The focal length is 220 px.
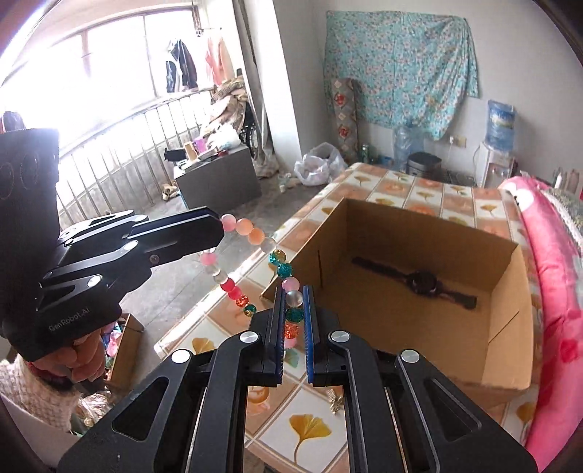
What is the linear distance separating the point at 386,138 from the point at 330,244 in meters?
1.85

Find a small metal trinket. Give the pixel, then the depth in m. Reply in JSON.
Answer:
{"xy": [335, 400], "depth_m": 0.218}

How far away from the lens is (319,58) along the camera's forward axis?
4.951 ft

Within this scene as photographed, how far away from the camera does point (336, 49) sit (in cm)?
142.2

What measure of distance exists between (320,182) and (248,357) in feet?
5.42

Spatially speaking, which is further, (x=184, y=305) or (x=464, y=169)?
(x=464, y=169)

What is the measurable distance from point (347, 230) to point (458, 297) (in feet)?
0.75

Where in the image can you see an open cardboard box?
(503, 291)

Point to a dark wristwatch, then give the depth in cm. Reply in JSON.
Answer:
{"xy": [419, 282], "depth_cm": 31.2}

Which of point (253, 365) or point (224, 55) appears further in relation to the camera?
point (224, 55)

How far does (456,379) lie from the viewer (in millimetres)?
192

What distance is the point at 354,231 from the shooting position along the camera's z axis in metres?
0.38

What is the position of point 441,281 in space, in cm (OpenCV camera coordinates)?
(24.0, 7.0, 31.5)

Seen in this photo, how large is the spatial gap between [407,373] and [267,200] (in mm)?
1631

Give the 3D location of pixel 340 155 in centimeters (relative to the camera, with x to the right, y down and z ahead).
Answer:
(34.4, -68.8, 173.2)

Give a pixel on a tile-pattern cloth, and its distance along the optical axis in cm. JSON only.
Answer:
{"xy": [310, 429], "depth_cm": 19.2}

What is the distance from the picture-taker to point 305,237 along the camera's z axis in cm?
46.5

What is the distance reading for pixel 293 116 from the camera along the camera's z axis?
154.5cm

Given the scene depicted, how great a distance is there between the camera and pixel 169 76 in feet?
4.91

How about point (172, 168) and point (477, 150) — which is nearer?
point (477, 150)

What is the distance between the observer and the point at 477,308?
0.26 meters
